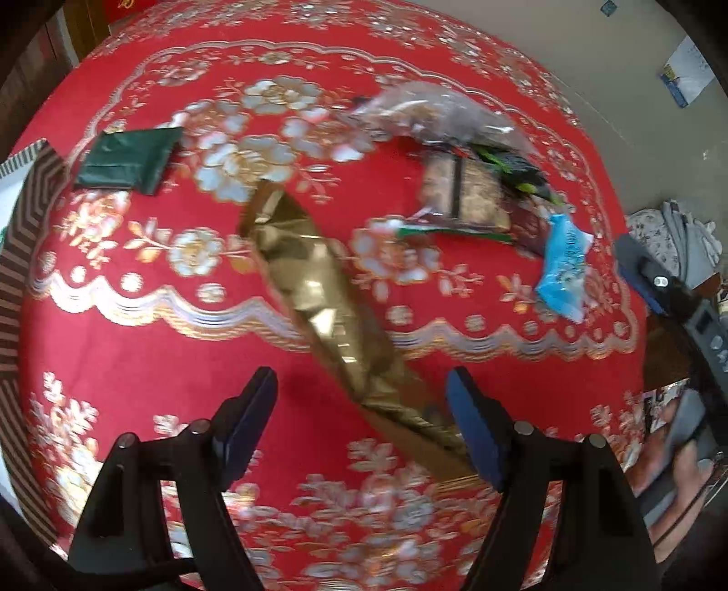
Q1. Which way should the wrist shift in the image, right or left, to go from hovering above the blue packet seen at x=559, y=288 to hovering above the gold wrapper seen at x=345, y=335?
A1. left

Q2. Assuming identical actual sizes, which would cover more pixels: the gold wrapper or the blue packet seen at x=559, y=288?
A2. the gold wrapper

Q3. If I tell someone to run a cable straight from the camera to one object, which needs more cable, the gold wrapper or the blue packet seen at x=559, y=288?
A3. the blue packet

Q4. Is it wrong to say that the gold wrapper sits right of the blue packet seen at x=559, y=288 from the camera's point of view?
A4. yes

